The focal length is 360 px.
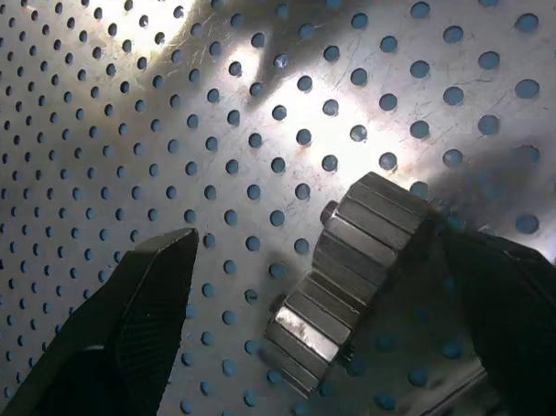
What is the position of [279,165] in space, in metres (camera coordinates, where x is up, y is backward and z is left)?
(0.019, -0.158, -0.001)

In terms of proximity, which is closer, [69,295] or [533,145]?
[533,145]

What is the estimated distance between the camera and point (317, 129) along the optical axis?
15.1 centimetres

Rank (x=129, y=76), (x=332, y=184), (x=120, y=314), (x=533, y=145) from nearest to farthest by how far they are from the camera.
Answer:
(x=120, y=314)
(x=533, y=145)
(x=332, y=184)
(x=129, y=76)

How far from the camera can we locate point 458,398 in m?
0.118

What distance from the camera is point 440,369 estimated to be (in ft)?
0.397

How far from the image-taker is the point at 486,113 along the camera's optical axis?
12.4cm

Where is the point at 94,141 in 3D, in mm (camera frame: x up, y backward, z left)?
(39, -210, 107)

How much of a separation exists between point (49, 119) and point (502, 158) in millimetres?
250

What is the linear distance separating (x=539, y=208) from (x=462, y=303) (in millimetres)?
54

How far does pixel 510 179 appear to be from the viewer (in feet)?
0.394

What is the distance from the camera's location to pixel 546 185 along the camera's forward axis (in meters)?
0.116

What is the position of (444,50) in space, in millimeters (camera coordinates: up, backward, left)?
(58, -132, -62)

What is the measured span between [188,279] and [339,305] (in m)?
0.053

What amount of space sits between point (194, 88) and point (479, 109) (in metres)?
0.129

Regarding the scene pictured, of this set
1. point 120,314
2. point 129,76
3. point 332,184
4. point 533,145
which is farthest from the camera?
point 129,76

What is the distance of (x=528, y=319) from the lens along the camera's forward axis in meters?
0.066

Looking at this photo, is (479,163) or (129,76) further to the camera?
(129,76)

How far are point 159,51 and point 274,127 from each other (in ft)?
0.279

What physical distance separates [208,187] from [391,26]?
105mm

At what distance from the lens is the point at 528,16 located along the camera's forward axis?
120mm

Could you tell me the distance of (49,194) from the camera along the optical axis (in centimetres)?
22.7

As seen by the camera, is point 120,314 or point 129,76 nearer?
point 120,314
